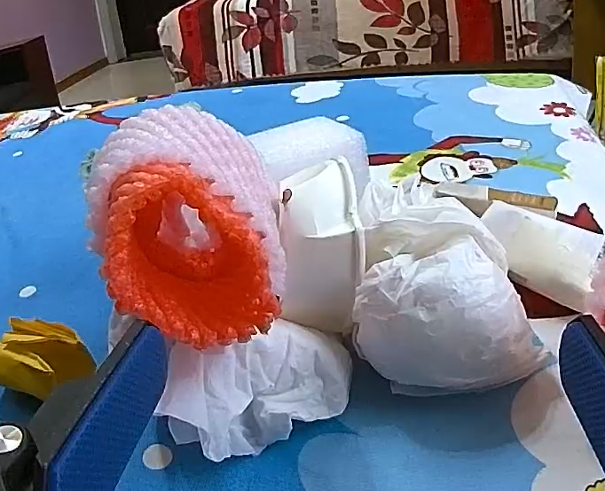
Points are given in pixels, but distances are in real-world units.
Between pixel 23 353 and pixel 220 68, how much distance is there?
2375 millimetres

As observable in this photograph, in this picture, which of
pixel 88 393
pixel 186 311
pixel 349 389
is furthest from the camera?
pixel 349 389

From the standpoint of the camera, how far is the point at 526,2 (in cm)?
198.3

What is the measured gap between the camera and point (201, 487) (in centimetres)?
18.7

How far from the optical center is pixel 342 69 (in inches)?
90.94

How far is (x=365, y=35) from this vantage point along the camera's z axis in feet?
7.268

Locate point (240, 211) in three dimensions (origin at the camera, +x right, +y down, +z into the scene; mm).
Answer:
(-19, -10, 166)

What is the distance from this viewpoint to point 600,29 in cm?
185.0

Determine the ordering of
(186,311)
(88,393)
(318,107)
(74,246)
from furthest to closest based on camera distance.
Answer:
(318,107), (74,246), (186,311), (88,393)

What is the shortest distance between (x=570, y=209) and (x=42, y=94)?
2.665 meters

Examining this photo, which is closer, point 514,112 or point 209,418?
point 209,418

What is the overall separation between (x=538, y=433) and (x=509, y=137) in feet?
0.967

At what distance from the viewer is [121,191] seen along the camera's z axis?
148mm

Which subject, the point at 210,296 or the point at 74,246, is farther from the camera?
the point at 74,246

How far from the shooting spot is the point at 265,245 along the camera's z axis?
16.9 centimetres

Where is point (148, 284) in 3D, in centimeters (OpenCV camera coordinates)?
(-4.4, 1.2, 15.1)

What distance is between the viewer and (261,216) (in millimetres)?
179

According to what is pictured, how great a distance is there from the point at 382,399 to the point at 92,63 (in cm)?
444.7

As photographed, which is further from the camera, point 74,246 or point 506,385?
point 74,246

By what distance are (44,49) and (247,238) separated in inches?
109.12

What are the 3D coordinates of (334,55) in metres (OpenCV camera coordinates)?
(0.133, -0.827, 2.284)

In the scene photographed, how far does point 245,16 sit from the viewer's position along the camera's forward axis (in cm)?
228.1

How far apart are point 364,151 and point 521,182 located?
12.4 centimetres
